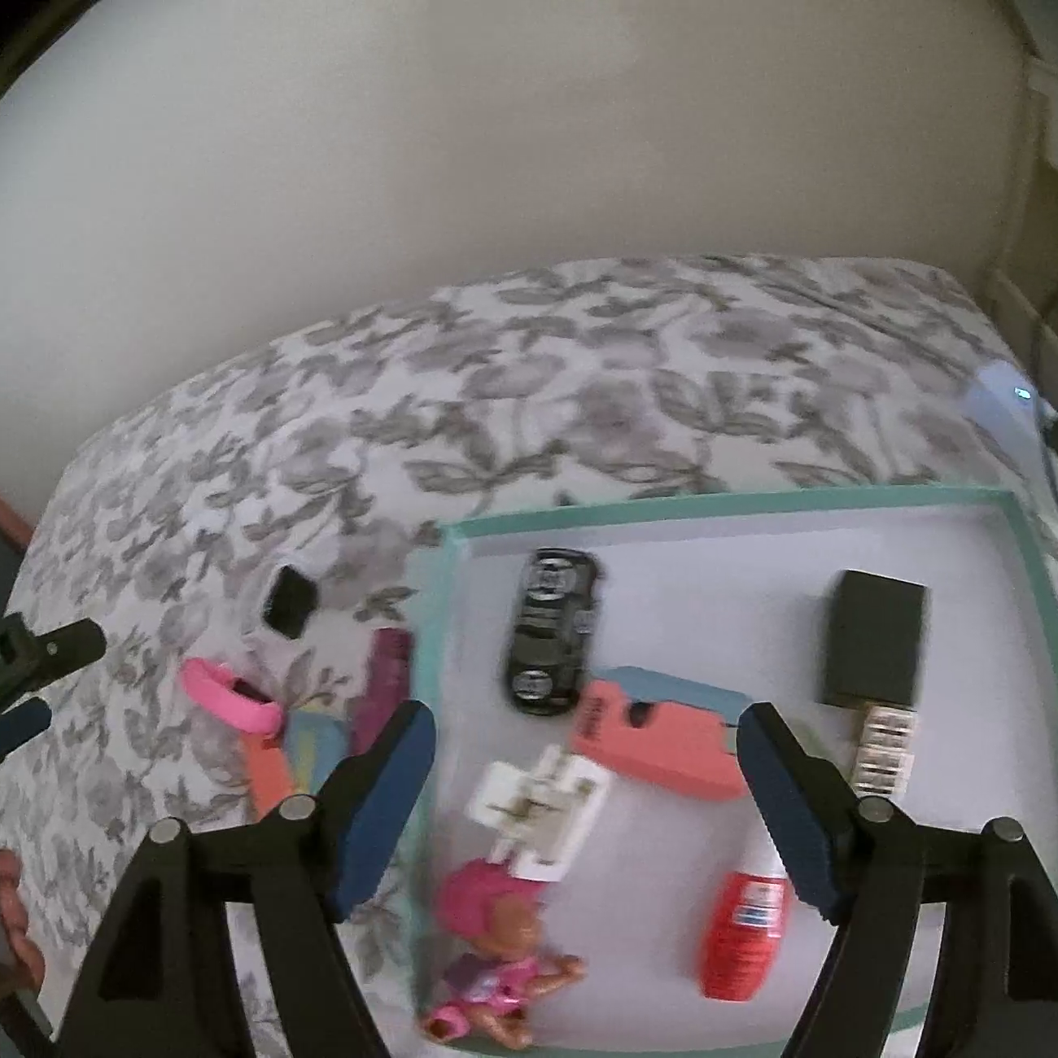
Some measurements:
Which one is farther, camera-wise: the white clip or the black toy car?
The black toy car, I'd say.
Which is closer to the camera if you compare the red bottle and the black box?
Pretty sure it's the red bottle.
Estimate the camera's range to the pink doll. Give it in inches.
It's about 5.4 in away.
